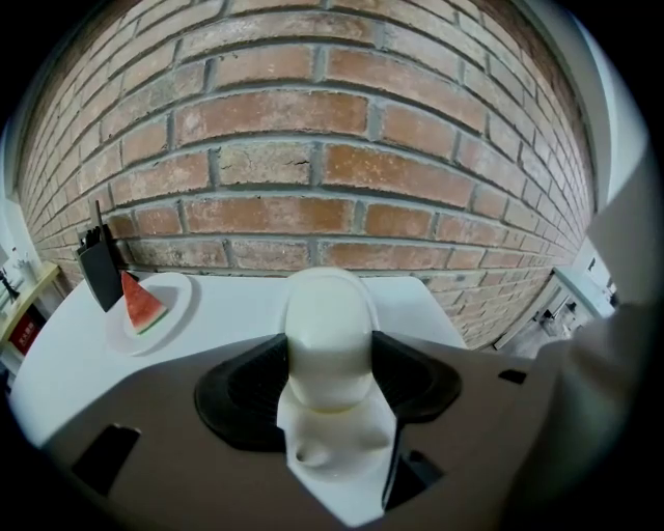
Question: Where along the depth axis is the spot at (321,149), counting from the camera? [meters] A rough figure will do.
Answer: ~0.15 m

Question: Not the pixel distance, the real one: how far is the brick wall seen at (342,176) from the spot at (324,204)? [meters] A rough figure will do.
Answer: ~0.04 m

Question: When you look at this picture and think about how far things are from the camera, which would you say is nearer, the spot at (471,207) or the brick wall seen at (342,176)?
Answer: The brick wall seen at (342,176)

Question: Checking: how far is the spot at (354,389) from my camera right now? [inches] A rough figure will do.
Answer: ~3 in

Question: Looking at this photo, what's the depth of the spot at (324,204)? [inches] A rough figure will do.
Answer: ~7 in

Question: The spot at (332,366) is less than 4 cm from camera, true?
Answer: No

